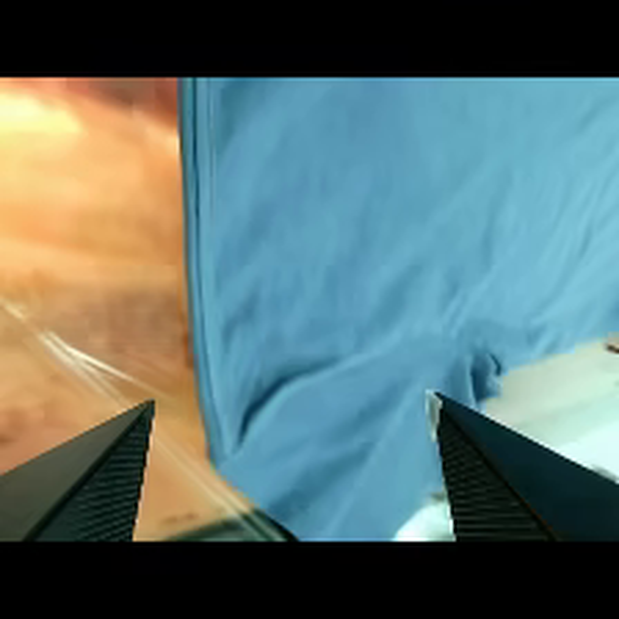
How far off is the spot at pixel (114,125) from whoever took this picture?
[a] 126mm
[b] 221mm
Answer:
[b] 221mm
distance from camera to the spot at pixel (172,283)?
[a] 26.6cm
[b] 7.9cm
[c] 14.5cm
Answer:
[a] 26.6cm
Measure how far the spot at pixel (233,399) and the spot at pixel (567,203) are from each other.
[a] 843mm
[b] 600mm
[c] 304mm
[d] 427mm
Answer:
[c] 304mm
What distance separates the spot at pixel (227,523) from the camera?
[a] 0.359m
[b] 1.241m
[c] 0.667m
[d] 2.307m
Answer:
[a] 0.359m
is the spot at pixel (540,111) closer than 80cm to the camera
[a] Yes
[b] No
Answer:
[a] Yes
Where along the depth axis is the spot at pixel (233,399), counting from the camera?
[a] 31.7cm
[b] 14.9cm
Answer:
[a] 31.7cm
